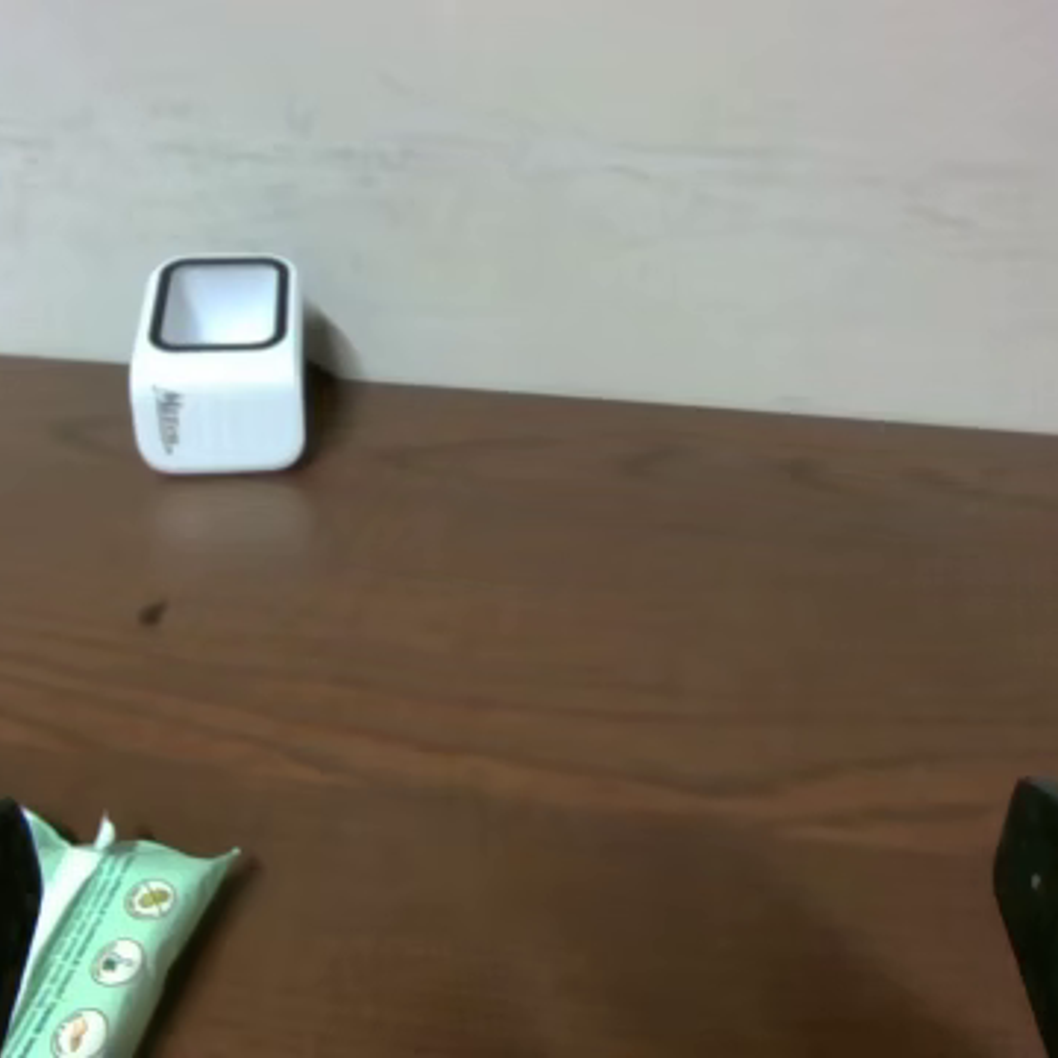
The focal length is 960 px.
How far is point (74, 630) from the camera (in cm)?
39.7
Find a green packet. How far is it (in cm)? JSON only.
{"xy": [127, 891], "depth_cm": 25.5}
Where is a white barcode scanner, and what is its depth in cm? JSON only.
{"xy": [218, 357], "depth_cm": 49.0}
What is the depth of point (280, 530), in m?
0.468
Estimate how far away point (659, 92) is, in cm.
52.5
